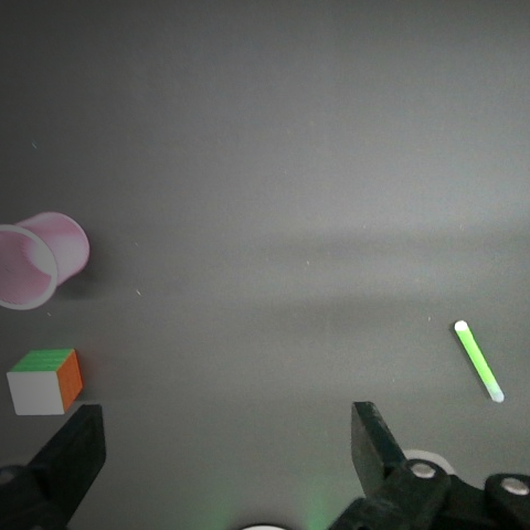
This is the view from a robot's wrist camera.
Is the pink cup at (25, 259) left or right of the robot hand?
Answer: left
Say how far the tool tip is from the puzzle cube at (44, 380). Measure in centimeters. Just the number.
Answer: 43.7
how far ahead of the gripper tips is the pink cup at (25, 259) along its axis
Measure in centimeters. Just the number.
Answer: 35.5
